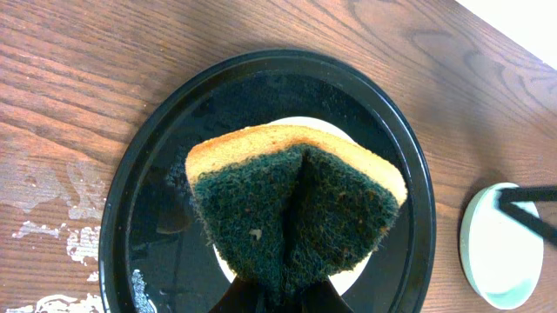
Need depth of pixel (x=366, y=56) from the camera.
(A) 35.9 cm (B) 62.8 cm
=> A
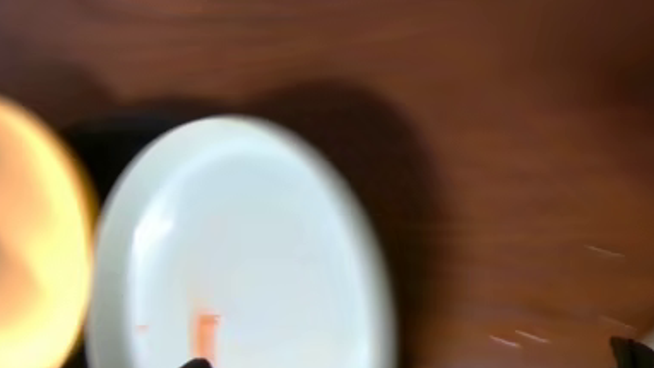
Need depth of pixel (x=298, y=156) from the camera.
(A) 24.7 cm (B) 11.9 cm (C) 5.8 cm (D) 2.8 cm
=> A
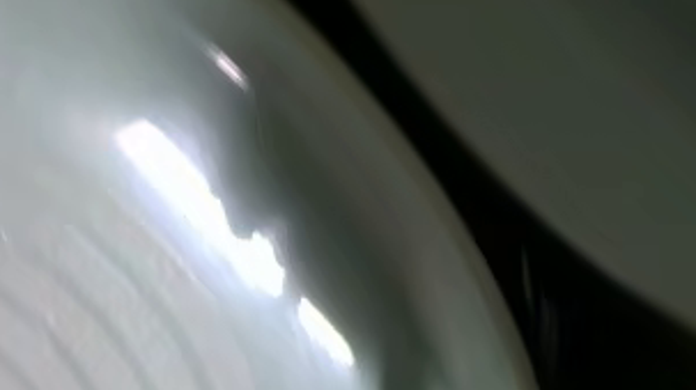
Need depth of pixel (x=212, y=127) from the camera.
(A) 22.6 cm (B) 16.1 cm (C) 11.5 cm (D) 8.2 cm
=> D
